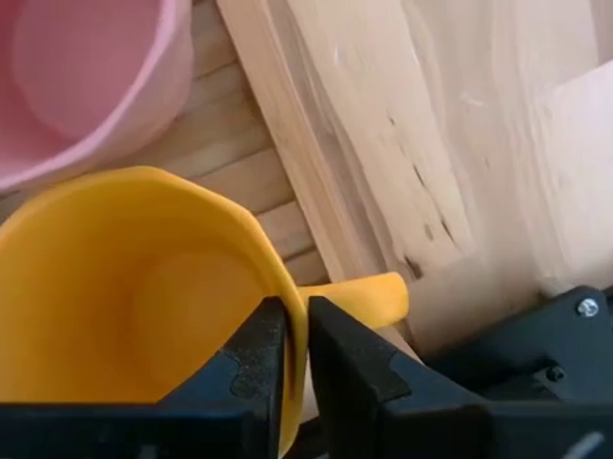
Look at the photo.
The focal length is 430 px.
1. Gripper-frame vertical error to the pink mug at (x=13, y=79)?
up: 5.6 cm
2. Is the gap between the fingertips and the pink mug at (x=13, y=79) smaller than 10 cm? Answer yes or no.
no
